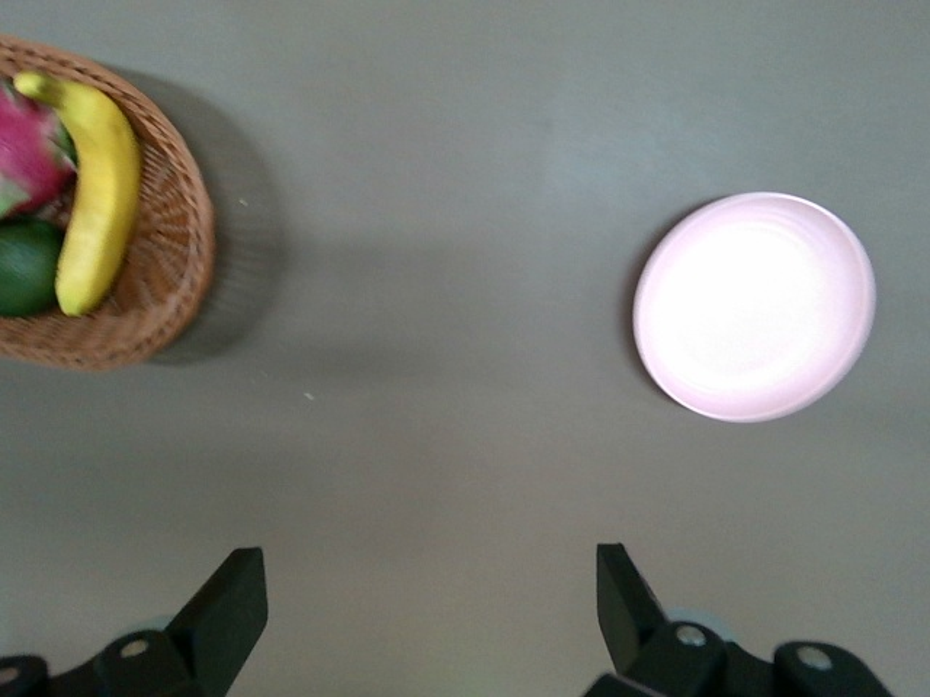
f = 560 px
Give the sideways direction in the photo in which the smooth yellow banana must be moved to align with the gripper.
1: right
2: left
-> 1
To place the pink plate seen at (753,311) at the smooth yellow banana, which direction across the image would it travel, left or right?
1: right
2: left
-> 2
